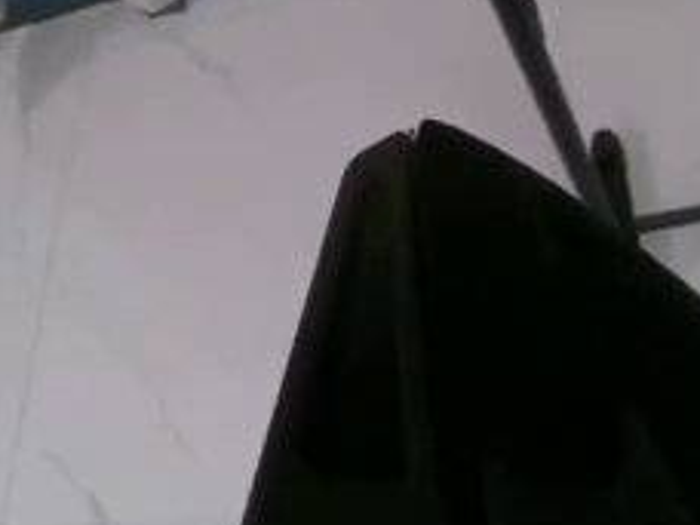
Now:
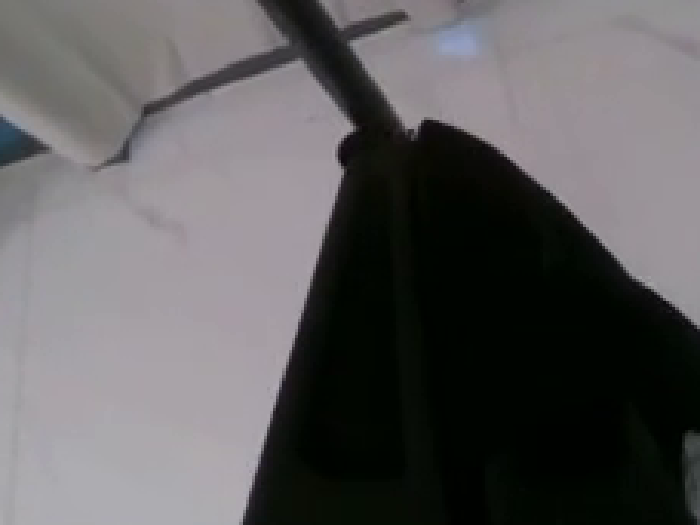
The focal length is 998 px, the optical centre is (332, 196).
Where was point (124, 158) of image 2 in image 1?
[181, 8]
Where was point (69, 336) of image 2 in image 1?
[113, 161]
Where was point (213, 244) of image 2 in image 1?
[258, 84]
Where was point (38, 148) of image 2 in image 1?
out of view
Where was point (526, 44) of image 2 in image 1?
out of view
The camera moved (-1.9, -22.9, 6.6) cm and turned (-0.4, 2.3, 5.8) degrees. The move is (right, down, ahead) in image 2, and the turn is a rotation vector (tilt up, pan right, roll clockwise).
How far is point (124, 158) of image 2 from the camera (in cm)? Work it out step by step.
Same point in image 1: (181, 8)
Lens distortion: small
With the camera's turn undone = (181, 8) rotated by (0.4, -2.3, -5.8) degrees = (121, 18)
Parallax in y = 18 - 158 = -140 px
Pixels from centre = 18 - 196 = -178 px
Depth = (focal length · move down - pixels from centre · move ahead) / parallax = (998 · (-22.9) - (-178) · 6.6) / (-140) = (-22854.2 - (-1174.8)) / (-140) = -21679.4 / (-140) = 154.9 cm
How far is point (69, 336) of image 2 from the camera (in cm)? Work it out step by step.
Same point in image 1: (113, 161)
Lens distortion: small
With the camera's turn undone = (113, 161) rotated by (0.4, -2.3, -5.8) degrees = (68, 178)
Parallax in y = 178 - 336 = -158 px
Pixels from centre = 178 - 196 = -18 px
Depth = (focal length · move down - pixels from centre · move ahead) / parallax = (998 · (-22.9) - (-18) · 6.6) / (-158) = (-22854.2 - (-118.8)) / (-158) = -22735.4 / (-158) = 143.9 cm
